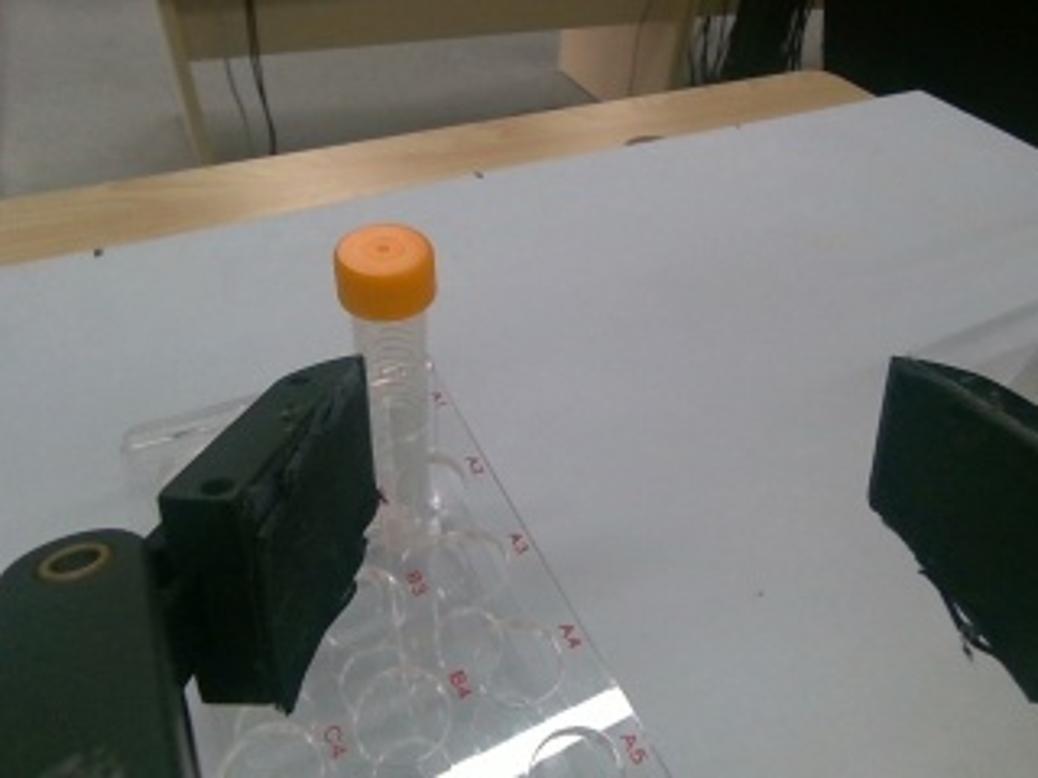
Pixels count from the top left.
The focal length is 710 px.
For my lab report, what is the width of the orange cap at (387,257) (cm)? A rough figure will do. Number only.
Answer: 2
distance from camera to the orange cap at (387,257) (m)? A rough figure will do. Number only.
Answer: 0.14
